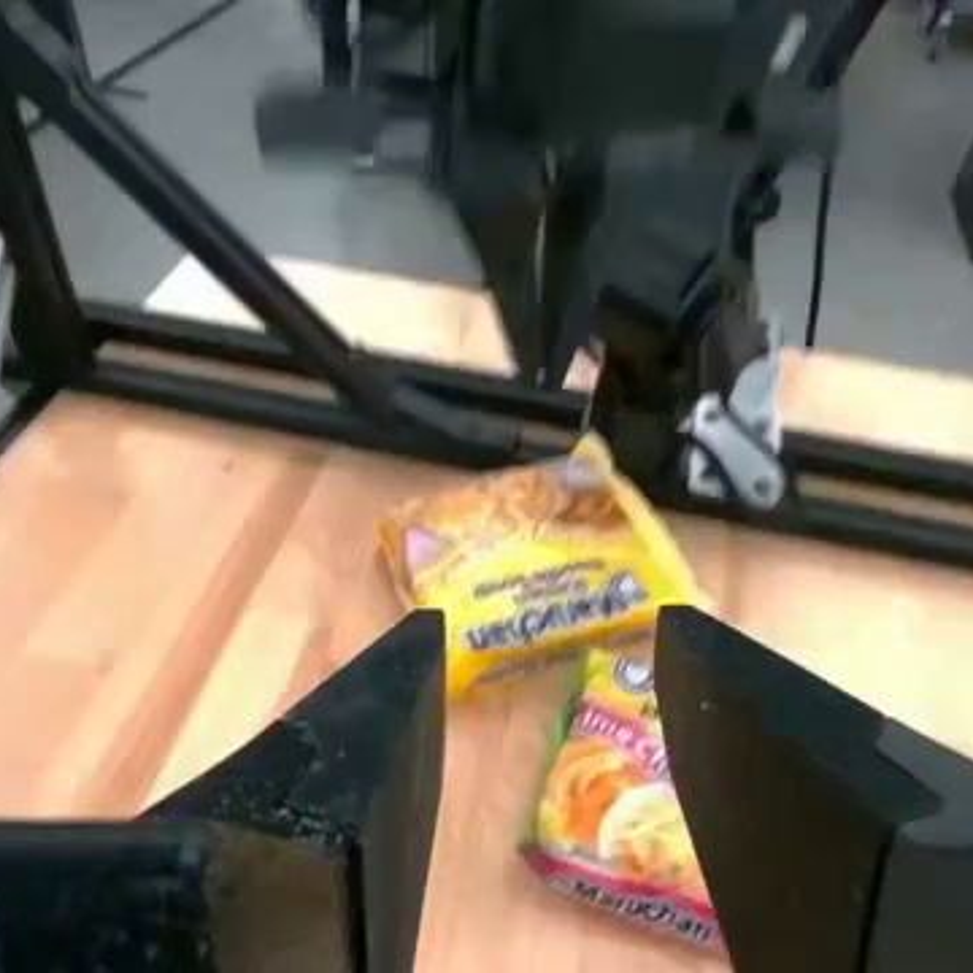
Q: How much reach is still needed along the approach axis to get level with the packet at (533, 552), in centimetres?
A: 29.4
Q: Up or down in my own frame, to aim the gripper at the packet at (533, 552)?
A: down
